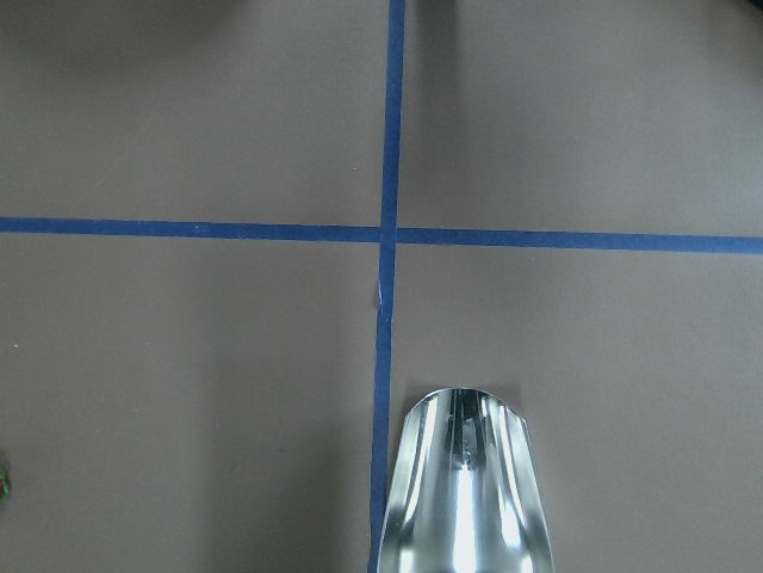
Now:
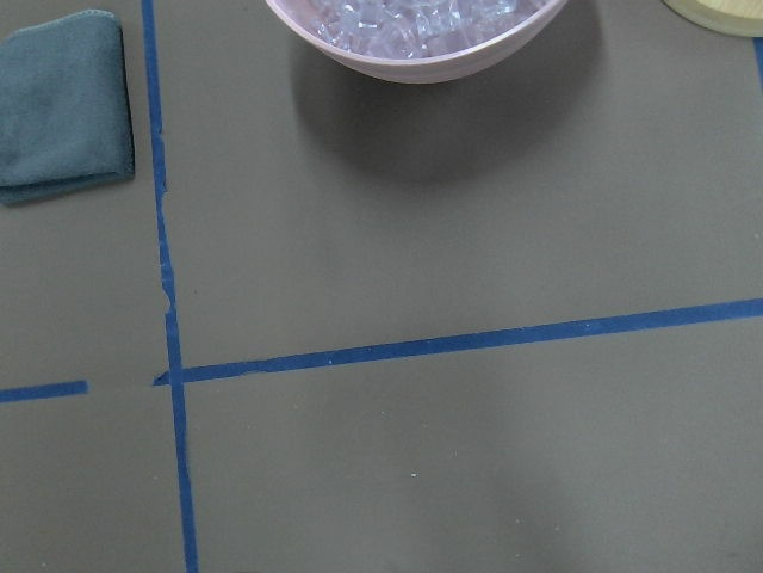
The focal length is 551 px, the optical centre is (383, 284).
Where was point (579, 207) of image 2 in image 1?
[211, 114]
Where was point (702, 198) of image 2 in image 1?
[318, 126]
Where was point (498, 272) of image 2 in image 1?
[127, 164]
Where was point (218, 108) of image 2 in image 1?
out of view
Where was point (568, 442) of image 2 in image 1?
[160, 333]
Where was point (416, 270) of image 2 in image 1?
[51, 149]
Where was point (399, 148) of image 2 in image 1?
[56, 25]
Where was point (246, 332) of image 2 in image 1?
out of view
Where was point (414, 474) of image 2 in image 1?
[16, 345]
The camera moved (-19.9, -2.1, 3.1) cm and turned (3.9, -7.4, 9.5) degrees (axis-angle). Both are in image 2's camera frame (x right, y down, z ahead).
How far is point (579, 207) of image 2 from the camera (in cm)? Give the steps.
In image 1: (211, 114)
Lens distortion: small
With the camera's turn undone = (211, 114) rotated by (-3.9, 7.4, -9.5) degrees = (267, 182)
Parallax in x = 267 - 579 = -312 px
Pixels from centre = 267 - 383 = -116 px
Depth = (focal length * move right - pixels from centre * move ahead) / parallax = (551 * (-19.9) - (-116) * 3.1) / (-312) = (-10964.9 - (-359.6)) / (-312) = -10605.3 / (-312) = 34.0 cm
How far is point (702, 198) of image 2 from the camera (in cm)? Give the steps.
In image 1: (318, 126)
Lens distortion: small
With the camera's turn undone = (318, 126) rotated by (-3.9, 7.4, -9.5) degrees = (368, 174)
Parallax in x = 368 - 702 = -334 px
Pixels from centre = 368 - 383 = -15 px
Depth = (focal length * move right - pixels from centre * move ahead) / parallax = (551 * (-19.9) - (-15) * 3.1) / (-334) = (-10964.9 - (-46.5)) / (-334) = -10918.4 / (-334) = 32.7 cm
